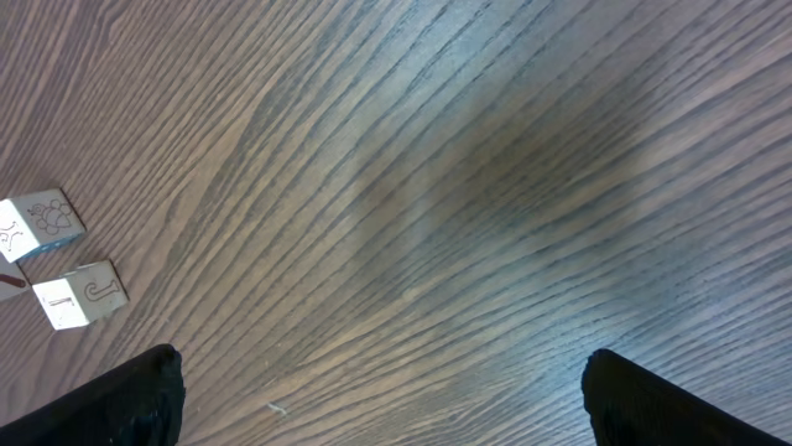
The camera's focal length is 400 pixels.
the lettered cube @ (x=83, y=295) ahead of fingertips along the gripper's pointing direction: 12 centimeters
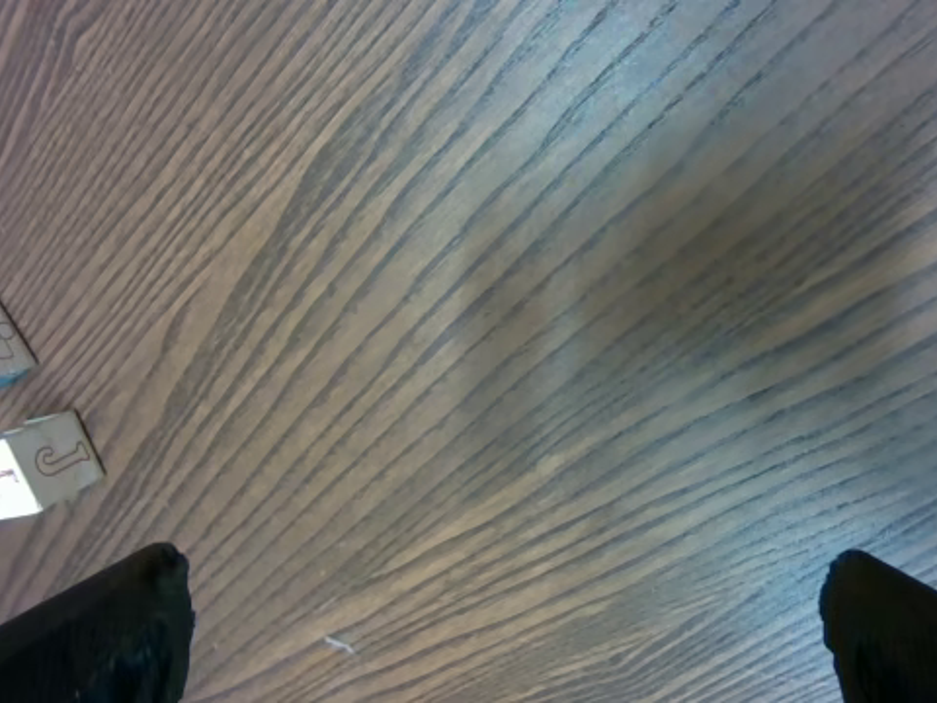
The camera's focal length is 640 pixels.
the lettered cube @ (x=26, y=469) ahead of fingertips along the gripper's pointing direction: 12 centimeters
